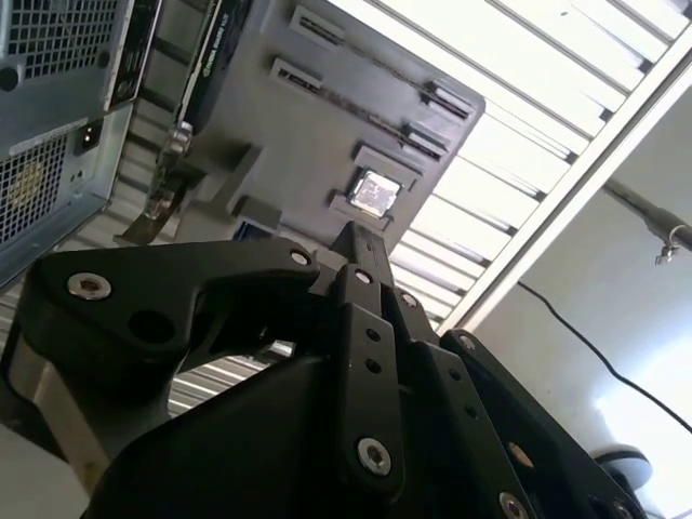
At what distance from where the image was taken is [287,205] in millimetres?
372

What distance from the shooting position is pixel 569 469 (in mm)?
82

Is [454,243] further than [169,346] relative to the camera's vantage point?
Yes

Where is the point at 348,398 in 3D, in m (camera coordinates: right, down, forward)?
(0.001, 0.023, 0.070)

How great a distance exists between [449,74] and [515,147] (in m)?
0.084

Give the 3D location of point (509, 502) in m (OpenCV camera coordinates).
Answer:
(0.025, 0.037, 0.064)

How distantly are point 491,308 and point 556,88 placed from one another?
8.43 inches

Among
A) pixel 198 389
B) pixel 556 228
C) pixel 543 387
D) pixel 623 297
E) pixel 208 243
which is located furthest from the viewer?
pixel 543 387

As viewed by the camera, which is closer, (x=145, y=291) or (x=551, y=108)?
(x=145, y=291)

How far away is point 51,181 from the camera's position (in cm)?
29.0

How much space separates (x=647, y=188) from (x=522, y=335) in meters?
0.611

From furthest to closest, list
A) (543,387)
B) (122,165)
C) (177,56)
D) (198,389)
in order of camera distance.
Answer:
1. (543,387)
2. (198,389)
3. (122,165)
4. (177,56)

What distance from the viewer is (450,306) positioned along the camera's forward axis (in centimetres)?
44.1

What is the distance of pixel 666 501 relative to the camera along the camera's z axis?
2078 mm

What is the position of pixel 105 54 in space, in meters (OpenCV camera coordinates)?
(-0.143, -0.122, 0.253)

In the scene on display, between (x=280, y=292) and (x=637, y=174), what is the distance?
1304 millimetres

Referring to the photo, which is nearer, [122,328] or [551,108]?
[122,328]

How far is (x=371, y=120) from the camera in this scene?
33.3 cm

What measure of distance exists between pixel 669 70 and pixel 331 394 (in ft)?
1.274

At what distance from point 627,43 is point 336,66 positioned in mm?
216

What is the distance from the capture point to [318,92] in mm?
321

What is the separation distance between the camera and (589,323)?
1432 mm

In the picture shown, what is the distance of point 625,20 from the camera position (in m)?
0.305
